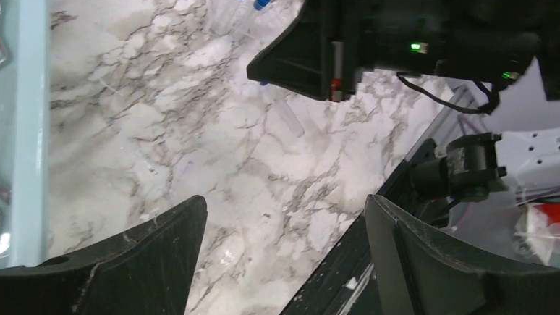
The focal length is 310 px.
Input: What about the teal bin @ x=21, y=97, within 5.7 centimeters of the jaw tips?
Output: Nope.
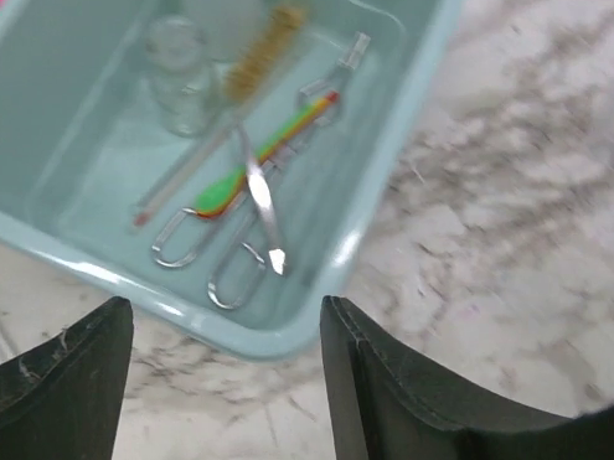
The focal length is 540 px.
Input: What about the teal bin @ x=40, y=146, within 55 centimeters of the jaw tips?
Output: Yep.
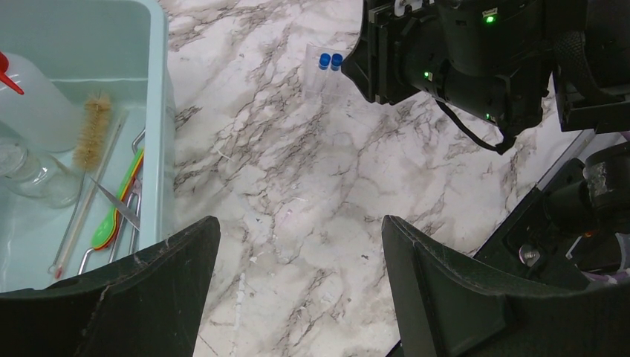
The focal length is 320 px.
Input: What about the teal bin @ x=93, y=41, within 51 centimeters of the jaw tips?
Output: Yep.
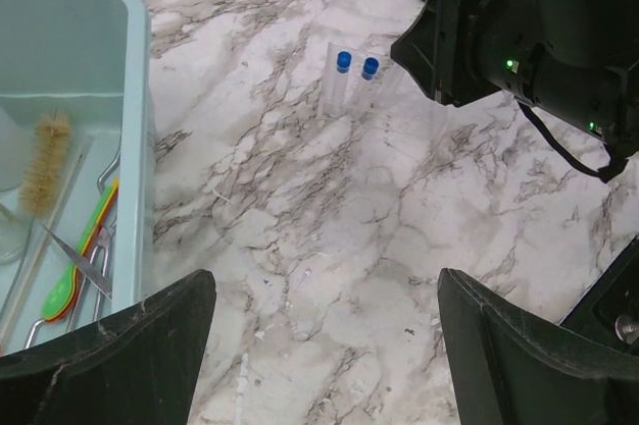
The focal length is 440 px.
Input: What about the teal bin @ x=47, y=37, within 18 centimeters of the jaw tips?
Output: Nope.
